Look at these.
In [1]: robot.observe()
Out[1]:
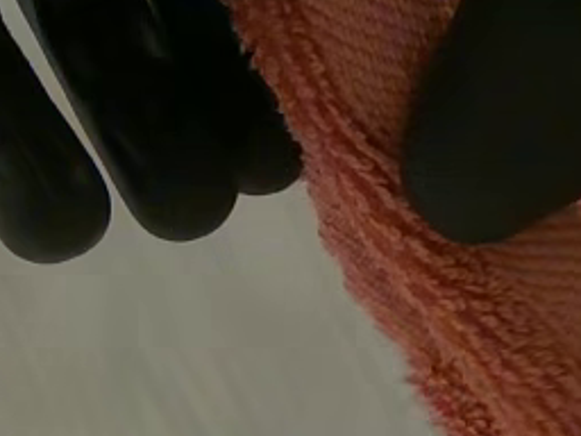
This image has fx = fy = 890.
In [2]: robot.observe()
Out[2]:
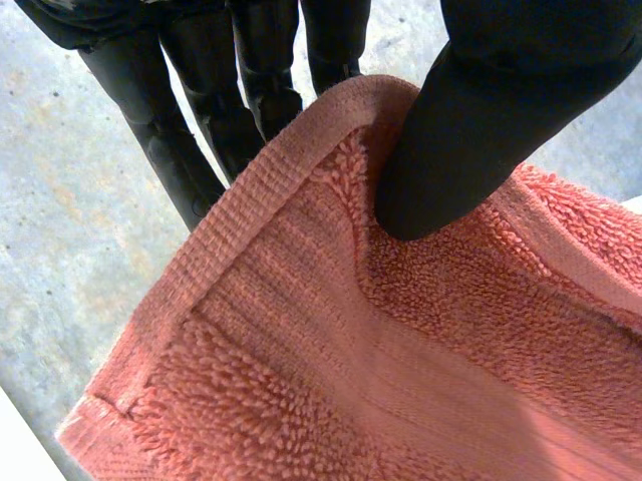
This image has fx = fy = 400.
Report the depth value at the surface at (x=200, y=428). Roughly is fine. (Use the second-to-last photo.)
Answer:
about 24 inches
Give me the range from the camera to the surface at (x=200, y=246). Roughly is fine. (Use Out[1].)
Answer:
about 25 inches
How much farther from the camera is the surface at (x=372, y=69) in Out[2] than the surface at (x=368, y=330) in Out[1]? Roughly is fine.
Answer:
5 inches
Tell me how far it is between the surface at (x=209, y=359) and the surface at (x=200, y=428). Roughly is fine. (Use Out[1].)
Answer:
about 2 inches
